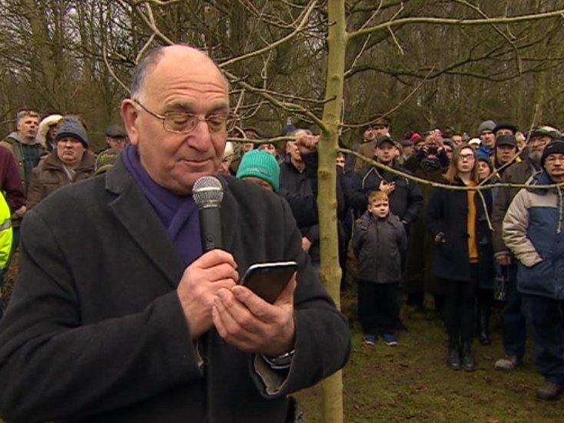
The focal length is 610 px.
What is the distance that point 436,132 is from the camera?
925cm

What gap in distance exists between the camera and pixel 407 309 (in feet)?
24.3

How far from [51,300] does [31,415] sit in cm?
27

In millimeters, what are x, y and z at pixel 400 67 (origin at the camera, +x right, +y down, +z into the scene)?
(1721, -2099, 8968)

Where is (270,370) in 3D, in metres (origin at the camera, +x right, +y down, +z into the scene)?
(-0.03, 0.40, 1.55)

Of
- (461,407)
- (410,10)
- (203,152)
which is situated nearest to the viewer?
(203,152)

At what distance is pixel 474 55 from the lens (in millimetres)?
7643

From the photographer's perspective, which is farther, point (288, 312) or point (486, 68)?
point (486, 68)

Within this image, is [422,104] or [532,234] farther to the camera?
[422,104]

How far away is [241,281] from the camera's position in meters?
1.32

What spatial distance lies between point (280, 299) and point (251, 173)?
3059 millimetres

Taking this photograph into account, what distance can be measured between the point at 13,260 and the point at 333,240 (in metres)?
6.84

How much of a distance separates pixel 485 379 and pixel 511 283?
3.10 ft

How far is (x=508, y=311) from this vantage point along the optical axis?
5727mm

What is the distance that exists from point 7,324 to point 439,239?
15.5 ft

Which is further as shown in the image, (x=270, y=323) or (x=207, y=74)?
(x=207, y=74)

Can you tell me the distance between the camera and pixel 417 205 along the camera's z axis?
265 inches

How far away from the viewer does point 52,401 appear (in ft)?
4.50

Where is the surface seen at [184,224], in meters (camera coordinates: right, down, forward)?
(-0.26, 0.04, 1.65)

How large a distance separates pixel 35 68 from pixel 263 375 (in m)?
9.03

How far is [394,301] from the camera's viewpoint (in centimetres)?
649

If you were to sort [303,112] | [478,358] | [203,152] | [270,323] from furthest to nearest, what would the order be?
[478,358], [303,112], [203,152], [270,323]

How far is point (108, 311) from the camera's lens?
4.97 feet
